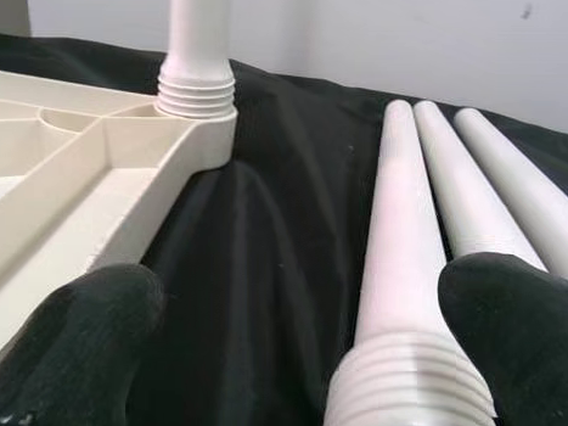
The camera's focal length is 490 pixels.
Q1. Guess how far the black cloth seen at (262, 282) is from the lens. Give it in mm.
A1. That's 209 mm.

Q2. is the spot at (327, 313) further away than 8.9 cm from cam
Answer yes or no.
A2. yes

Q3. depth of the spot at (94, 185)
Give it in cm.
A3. Roughly 25.4 cm from the viewpoint.

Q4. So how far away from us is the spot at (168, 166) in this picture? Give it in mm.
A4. It's roughly 233 mm from the lens.

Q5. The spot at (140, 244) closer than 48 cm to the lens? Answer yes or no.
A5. yes

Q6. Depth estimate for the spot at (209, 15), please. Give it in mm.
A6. 263 mm or so.

